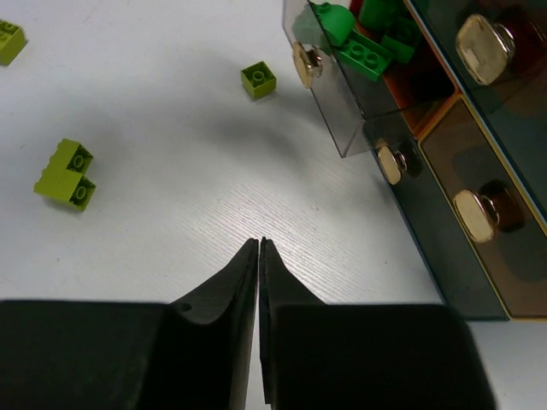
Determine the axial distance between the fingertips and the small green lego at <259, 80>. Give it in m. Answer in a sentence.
In the gripper's forward direction, the gap from the tips to the small green lego at <259, 80> measures 0.286m.
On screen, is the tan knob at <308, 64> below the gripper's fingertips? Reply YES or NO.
NO.
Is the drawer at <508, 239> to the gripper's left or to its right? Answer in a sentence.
Relative to my fingers, the drawer at <508, 239> is on my right.
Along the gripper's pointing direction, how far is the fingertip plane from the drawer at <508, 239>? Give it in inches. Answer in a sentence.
The along-axis distance from the fingertips to the drawer at <508, 239> works out to 2.0in.
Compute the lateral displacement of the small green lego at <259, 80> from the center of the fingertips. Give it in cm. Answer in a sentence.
Compared with the fingertips, the small green lego at <259, 80> sits off to the side by 1.3cm left.
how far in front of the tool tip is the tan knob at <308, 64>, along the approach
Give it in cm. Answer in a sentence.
Counting only the direction the gripper points, the tan knob at <308, 64> is ahead of the jaw tips by 18.2cm.
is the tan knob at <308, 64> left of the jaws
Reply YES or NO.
NO
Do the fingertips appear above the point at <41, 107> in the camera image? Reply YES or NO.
NO.
